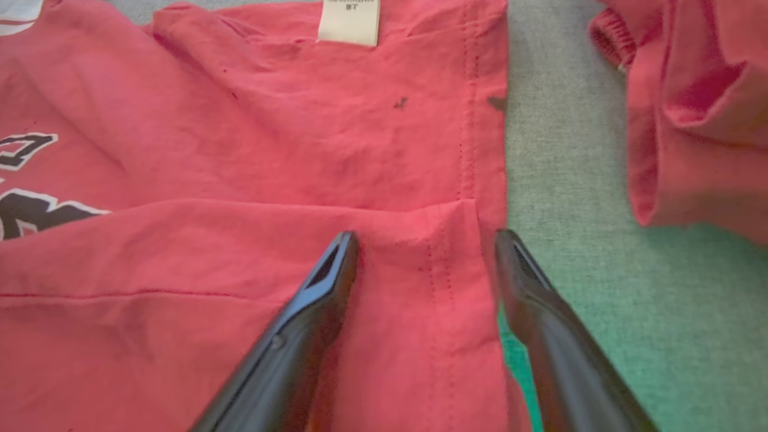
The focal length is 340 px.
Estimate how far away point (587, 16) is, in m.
0.159
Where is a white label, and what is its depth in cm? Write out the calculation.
Position in the image: (350, 7)
Opposite edges: (323, 4), (379, 9)
Apparent size = sqrt((379 - 323)^2 + (9 - 4)^2) = 56 px
True size: about 2.6 cm
Depth = focal length * true size / apparent size = 340 * 2.6 / 56 = 15.8 cm
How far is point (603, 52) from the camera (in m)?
0.144
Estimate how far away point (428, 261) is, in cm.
10.6
